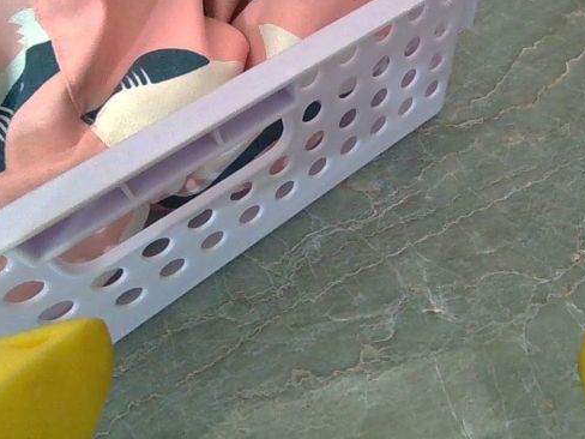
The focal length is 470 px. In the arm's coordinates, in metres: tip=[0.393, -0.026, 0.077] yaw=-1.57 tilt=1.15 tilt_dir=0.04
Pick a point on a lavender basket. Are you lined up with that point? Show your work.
Lavender basket: at (351, 98)
Spot straight below the gripper: (365, 413)
Offset right in the picture ≈ 0.001 m
Offset up in the picture ≈ 0.084 m
Picture right, in the arm's axes = (cos(yaw), sin(yaw)) = (cos(-1.57), sin(-1.57)) = (0.001, -1.000)
Picture up, in the arm's axes = (-sin(yaw), cos(yaw)) = (1.000, 0.001)
Move = offset right × picture right + offset up × picture up = 0.001 × (0.001, -1.000) + 0.084 × (1.000, 0.001) = (0.084, -0.001) m
New position = tip + move = (0.393, -0.026) + (0.084, -0.001) = (0.477, -0.027) m
Distance to move = √(0.084² + (-0.001)²) = 0.084 m
Lined up (within 0.02 m)? 0.084 ≥ 0.02, so no
